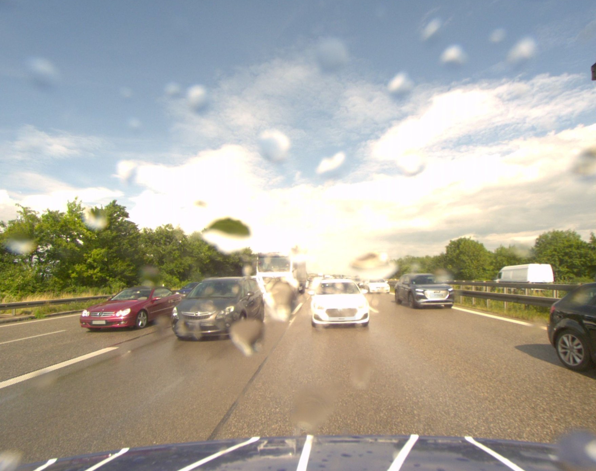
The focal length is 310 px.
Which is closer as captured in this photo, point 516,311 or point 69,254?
point 516,311

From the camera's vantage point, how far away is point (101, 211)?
29102mm

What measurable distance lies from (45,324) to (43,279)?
10.5 metres

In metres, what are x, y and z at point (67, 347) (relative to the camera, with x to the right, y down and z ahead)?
(-6.05, 2.98, 8.07)

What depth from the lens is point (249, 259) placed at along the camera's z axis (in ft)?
221

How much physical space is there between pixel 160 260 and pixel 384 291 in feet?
103

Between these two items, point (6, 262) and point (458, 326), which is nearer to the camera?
point (458, 326)

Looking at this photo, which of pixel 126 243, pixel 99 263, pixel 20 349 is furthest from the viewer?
pixel 126 243

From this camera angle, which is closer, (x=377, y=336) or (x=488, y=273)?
(x=377, y=336)

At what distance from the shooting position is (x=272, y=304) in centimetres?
1900

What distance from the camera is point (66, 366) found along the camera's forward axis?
20.4ft

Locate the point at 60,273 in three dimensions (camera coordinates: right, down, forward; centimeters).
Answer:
(-1765, 294, 2373)

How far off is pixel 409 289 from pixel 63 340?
13.2 metres

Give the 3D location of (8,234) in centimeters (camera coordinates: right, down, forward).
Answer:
(-2124, 13, 2401)

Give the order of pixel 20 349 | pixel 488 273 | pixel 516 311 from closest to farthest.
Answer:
pixel 20 349 < pixel 516 311 < pixel 488 273

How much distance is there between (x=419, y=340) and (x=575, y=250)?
44.0 m

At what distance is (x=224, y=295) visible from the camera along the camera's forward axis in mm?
10308

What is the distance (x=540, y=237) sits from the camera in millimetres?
50286

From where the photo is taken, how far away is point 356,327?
31.0ft

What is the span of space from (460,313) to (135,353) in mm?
11774

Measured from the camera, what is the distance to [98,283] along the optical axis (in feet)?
86.8

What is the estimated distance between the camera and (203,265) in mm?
47475

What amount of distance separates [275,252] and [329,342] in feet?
43.8
